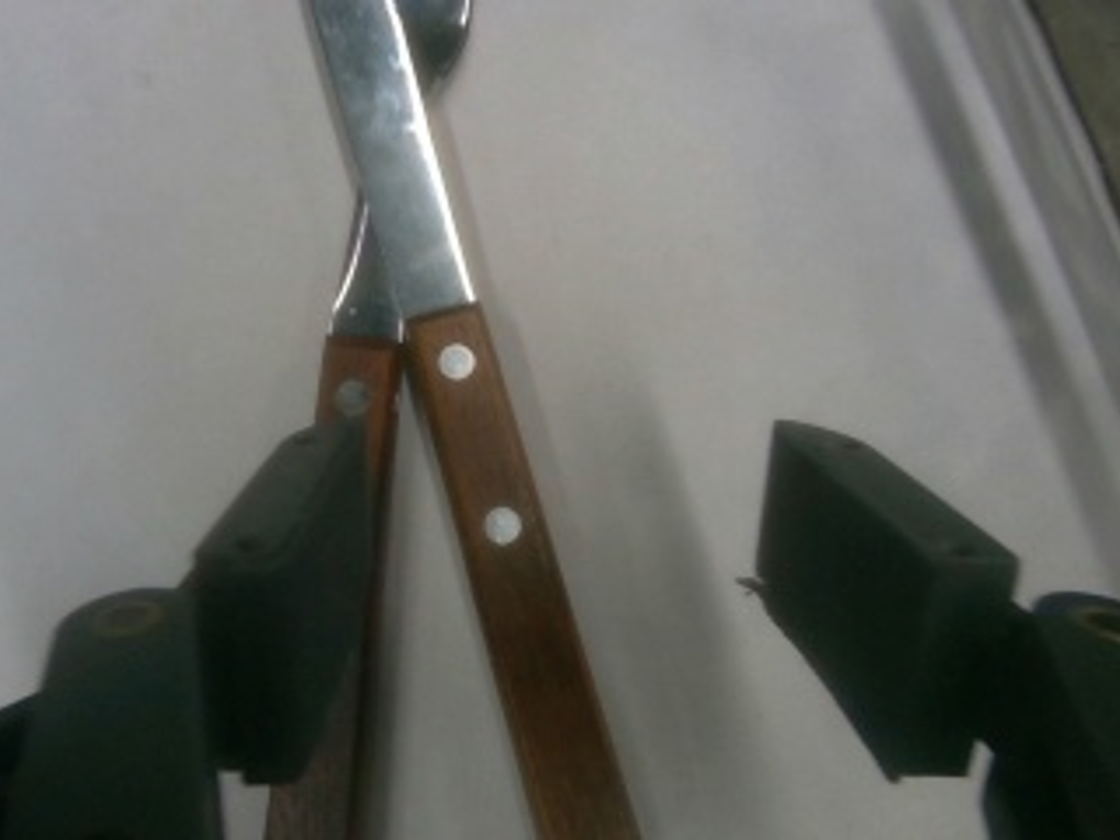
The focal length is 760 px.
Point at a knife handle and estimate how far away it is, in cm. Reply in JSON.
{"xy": [537, 652], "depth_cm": 11.4}
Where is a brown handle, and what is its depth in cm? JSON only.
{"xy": [313, 806], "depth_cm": 9.9}
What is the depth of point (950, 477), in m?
0.13
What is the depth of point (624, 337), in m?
0.14
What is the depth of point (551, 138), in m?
0.14
